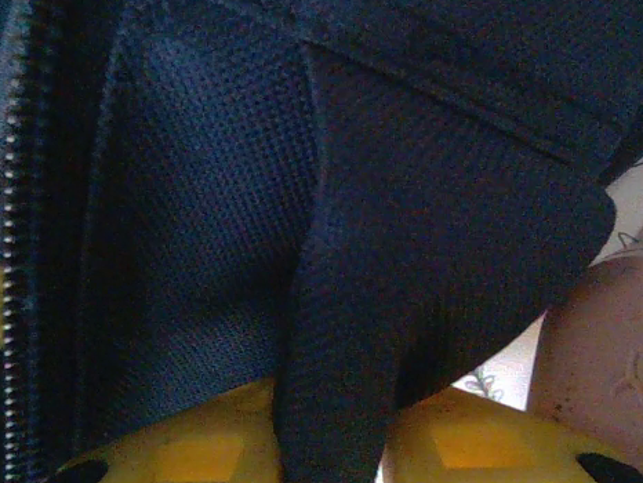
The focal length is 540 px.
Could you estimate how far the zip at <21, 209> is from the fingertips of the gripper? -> I estimate 5.9 centimeters.
